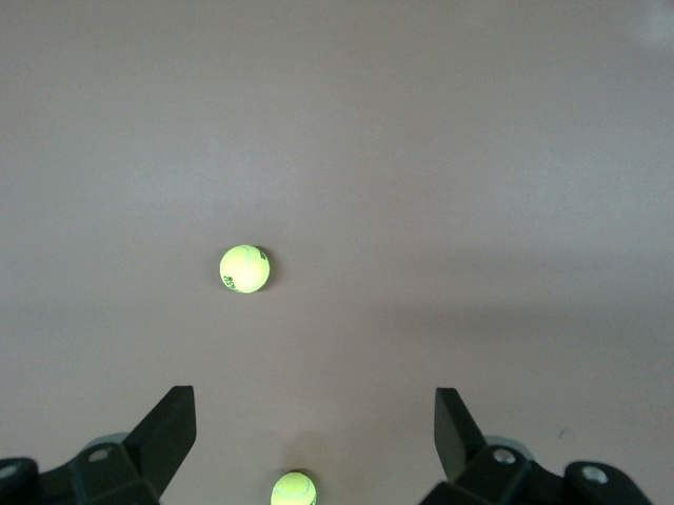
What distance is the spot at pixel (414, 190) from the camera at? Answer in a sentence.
From the viewpoint of this photo, the spot at pixel (414, 190) is 595 mm away.

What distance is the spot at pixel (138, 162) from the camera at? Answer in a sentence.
From the viewpoint of this photo, the spot at pixel (138, 162) is 598 mm away.

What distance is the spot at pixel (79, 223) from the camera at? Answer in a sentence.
From the viewpoint of this photo, the spot at pixel (79, 223) is 609 mm away.

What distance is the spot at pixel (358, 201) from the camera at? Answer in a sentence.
From the viewpoint of this photo, the spot at pixel (358, 201) is 598 mm away.

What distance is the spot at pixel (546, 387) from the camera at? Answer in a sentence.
From the viewpoint of this photo, the spot at pixel (546, 387) is 621 mm away.

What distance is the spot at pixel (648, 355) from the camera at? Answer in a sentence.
From the viewpoint of this photo, the spot at pixel (648, 355) is 612 mm away.

